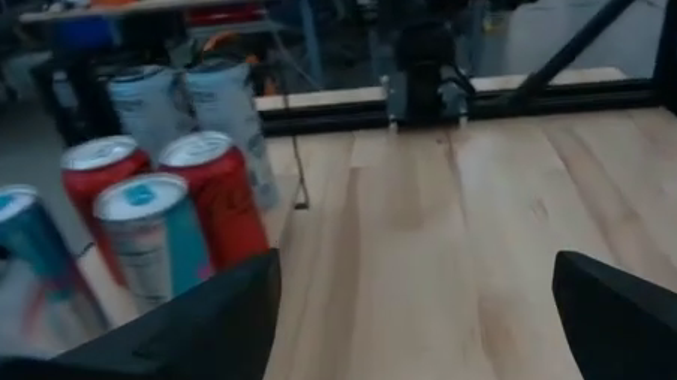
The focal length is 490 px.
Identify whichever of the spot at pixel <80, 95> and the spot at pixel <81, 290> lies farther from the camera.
The spot at pixel <80, 95>.
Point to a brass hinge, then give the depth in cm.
Not found.
